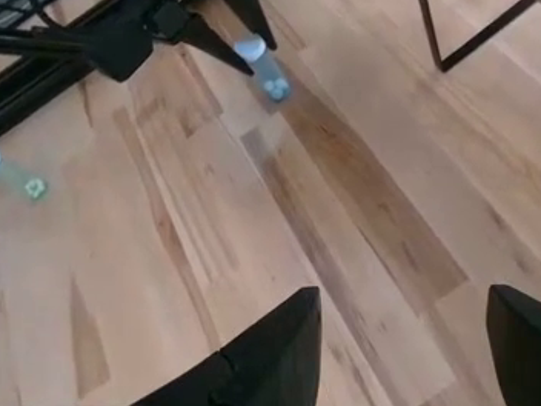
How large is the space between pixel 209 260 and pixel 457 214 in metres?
0.200

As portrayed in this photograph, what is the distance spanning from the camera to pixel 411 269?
335 mm

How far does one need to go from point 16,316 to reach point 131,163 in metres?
0.168

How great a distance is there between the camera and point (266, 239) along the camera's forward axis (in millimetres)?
401

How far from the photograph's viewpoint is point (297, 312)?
90 mm

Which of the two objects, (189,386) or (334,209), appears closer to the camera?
(189,386)

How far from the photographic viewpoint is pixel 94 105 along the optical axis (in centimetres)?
58.2

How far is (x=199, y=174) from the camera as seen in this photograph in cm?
46.6

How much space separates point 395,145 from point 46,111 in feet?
1.373

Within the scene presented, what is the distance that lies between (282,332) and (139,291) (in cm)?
37.3

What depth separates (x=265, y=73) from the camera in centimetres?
44.2

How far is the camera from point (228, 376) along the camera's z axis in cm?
6.7

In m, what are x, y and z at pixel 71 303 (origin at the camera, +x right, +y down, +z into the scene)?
(-0.167, 0.087, 0.462)

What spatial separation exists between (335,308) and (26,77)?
485 mm

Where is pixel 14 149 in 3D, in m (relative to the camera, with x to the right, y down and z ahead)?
(-0.276, -0.057, 0.608)

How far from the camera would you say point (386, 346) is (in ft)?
1.047

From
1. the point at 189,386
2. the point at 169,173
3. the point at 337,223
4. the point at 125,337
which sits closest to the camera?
the point at 189,386

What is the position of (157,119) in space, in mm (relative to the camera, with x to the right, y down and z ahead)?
(-109, -83, 526)

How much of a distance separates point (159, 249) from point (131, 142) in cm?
13.5

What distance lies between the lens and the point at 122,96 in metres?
0.569

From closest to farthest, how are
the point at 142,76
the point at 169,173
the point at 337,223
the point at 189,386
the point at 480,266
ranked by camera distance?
1. the point at 189,386
2. the point at 480,266
3. the point at 337,223
4. the point at 169,173
5. the point at 142,76

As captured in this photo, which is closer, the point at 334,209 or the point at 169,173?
the point at 334,209

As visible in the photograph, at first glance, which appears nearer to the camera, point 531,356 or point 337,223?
point 531,356
